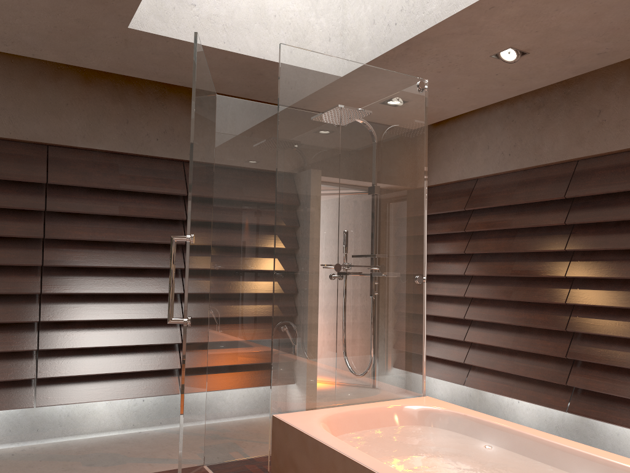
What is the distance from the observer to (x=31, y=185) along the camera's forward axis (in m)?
3.78

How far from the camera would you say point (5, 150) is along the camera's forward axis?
12.2 ft

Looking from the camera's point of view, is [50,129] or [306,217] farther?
[50,129]

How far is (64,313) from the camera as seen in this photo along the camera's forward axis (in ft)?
12.4

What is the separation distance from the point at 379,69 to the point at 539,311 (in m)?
2.37

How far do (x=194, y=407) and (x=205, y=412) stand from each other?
50 centimetres

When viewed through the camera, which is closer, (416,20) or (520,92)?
(416,20)

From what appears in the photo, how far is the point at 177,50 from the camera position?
11.2 feet

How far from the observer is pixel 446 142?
513 cm

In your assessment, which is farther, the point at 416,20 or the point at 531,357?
the point at 531,357

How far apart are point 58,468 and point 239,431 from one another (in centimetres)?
102

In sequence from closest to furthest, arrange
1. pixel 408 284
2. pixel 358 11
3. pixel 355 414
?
pixel 355 414
pixel 408 284
pixel 358 11

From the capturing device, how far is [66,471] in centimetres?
304

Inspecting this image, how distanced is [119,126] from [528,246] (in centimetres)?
323

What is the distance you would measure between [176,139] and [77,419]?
2196 mm

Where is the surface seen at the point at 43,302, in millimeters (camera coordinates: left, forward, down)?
(1873, 3762, 456)

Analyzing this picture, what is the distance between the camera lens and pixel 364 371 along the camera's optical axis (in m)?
2.69

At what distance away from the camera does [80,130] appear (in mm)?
3940

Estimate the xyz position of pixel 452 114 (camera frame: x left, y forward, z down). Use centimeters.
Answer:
(-117, 463, -104)

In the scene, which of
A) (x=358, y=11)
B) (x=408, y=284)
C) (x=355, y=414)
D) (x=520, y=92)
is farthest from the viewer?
(x=520, y=92)

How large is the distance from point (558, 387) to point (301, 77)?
9.69 feet

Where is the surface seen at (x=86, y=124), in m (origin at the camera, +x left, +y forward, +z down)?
(1.66, 3.96, -0.81)

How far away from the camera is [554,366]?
3988 millimetres
